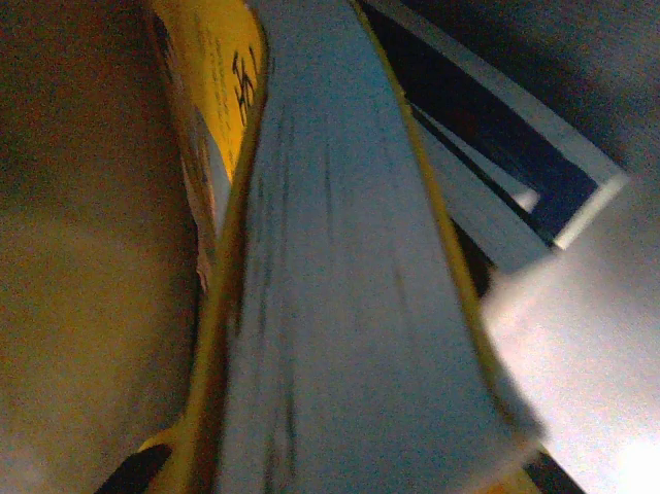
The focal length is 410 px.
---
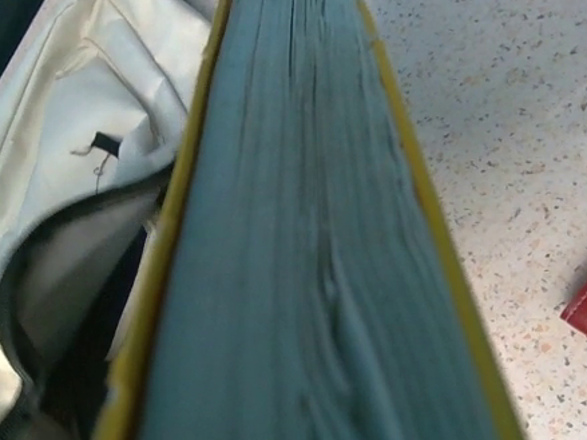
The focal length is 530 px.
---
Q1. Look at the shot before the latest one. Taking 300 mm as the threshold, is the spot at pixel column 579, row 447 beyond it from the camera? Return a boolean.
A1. False

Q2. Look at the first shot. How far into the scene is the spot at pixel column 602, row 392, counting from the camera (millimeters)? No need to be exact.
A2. 118

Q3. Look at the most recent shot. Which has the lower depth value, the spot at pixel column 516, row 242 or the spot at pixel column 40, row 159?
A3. spot at pixel column 516, row 242

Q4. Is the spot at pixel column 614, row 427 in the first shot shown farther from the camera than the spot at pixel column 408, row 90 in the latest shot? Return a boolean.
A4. False

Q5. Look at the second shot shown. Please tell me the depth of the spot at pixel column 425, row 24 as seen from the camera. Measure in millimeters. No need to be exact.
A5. 285

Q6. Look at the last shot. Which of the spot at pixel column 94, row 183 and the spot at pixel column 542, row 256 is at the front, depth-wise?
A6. spot at pixel column 542, row 256

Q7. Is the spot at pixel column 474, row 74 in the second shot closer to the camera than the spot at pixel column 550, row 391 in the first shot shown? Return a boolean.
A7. False

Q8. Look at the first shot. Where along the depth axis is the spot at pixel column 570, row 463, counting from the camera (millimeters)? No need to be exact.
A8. 136

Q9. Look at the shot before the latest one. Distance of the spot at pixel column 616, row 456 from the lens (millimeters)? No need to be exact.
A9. 120

